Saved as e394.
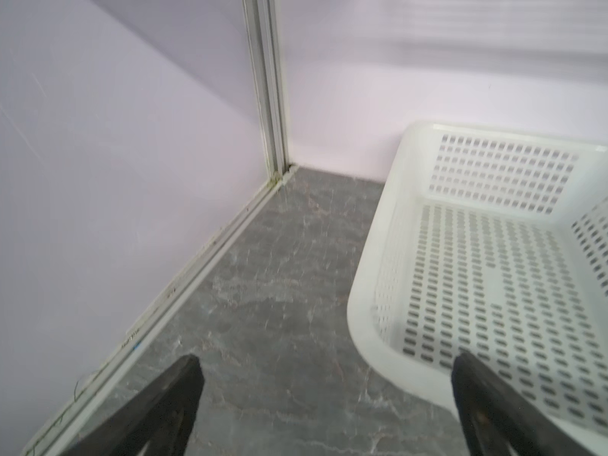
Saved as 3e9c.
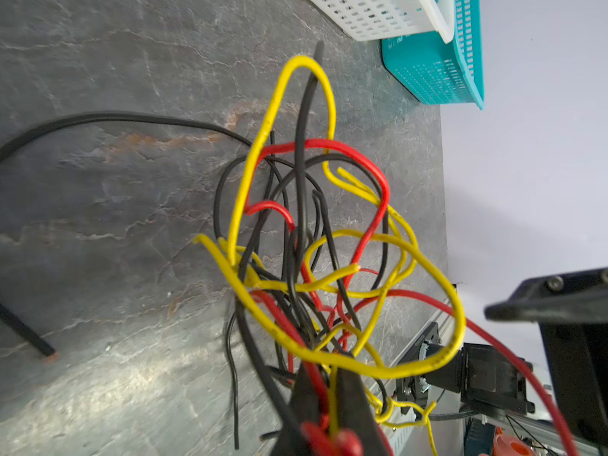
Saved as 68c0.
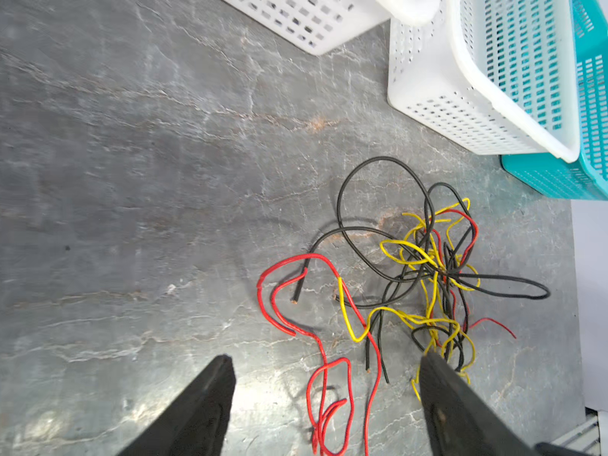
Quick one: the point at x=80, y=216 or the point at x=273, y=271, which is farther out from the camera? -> the point at x=273, y=271
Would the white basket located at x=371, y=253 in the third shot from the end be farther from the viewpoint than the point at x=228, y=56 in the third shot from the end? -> no
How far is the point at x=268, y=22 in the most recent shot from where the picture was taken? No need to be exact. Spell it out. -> twenty-one centimetres
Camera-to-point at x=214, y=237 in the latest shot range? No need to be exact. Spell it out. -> nineteen centimetres
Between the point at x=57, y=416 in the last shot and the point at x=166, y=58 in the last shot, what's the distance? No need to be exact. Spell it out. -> twenty-one centimetres
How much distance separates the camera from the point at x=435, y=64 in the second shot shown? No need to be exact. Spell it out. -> thirty-three centimetres
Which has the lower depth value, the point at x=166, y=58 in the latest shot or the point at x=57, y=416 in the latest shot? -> the point at x=57, y=416 in the latest shot
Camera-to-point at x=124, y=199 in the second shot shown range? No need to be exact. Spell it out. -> fourteen centimetres
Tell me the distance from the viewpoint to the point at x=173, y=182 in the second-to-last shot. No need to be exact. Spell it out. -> sixteen centimetres
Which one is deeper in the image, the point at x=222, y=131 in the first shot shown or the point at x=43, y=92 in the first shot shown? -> the point at x=222, y=131 in the first shot shown
